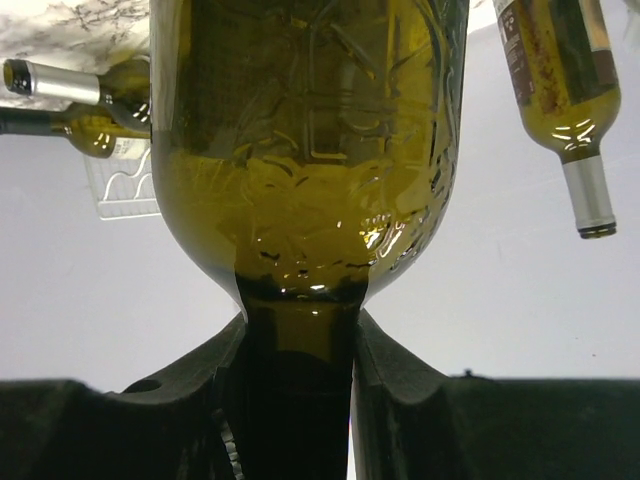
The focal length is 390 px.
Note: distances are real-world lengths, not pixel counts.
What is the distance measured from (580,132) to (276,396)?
34.8 cm

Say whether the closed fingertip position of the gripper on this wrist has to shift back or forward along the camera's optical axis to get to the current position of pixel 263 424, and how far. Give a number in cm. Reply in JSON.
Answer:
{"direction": "back", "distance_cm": 5.9}

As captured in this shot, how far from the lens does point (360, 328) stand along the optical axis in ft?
0.323

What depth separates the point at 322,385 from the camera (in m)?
0.089

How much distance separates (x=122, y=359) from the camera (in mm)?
612

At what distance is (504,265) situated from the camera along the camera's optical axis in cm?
59.3

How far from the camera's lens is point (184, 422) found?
0.167 ft

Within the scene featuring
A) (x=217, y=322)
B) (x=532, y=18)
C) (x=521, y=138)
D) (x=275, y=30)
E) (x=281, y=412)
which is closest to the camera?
(x=275, y=30)

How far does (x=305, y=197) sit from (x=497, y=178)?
58.4 centimetres

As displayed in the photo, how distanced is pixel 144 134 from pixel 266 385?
43.7cm

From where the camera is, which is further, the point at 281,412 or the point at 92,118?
the point at 92,118

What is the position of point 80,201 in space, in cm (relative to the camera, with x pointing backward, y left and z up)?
(-59.8, 37.3, 6.4)

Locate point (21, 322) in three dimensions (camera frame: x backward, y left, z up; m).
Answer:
(-0.505, 0.393, -0.104)

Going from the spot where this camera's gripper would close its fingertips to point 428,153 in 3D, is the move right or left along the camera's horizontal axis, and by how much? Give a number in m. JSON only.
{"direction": "right", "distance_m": 0.026}

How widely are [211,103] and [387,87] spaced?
0.031 metres

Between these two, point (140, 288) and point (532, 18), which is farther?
point (140, 288)

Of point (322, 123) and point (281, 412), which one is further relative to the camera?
point (281, 412)

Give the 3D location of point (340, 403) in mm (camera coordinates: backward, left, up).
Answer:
(-90, -4, -37)

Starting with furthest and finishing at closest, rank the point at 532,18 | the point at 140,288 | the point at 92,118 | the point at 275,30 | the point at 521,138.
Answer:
the point at 140,288, the point at 521,138, the point at 92,118, the point at 532,18, the point at 275,30

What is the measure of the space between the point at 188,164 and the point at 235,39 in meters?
0.024

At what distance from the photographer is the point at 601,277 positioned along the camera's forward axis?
1.759ft

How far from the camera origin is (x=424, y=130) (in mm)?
74

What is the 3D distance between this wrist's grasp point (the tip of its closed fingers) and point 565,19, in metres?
0.321

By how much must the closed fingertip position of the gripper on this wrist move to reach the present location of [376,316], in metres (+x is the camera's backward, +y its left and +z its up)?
(-0.549, -0.101, -0.112)

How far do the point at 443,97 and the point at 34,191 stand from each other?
2.084 feet

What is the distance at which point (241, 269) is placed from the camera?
8.0 centimetres

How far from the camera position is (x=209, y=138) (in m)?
0.071
